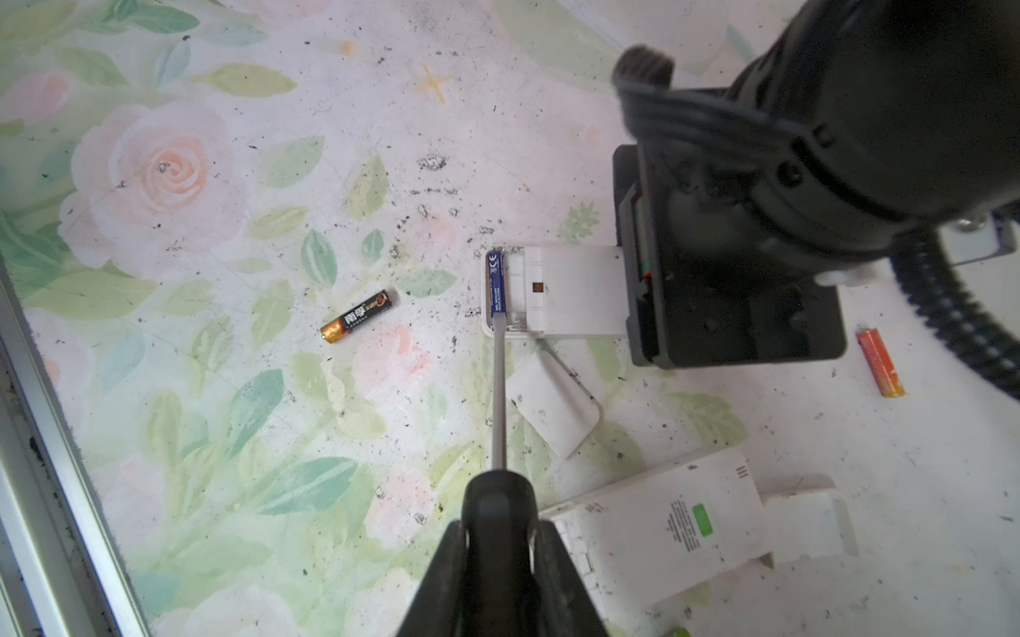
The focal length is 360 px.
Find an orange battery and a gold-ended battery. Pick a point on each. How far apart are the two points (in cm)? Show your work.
Orange battery: pixel (882, 362), depth ~ 23.3 cm
Gold-ended battery: pixel (359, 316), depth ~ 20.6 cm
Offset in the image plane ~ 33.3 cm
Depth offset = 23.3 - 20.6 = 2.7 cm
Total distance = sqrt(offset in the image plane**2 + depth offset**2) = sqrt(33.3**2 + 2.7**2) = 33.4 cm
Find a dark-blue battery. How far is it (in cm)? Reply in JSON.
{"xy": [495, 283], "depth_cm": 20.3}
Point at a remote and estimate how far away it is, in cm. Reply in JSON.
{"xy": [577, 293], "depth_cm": 21.0}
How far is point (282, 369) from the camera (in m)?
0.20
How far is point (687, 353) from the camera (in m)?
0.12
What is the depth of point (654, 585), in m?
0.18
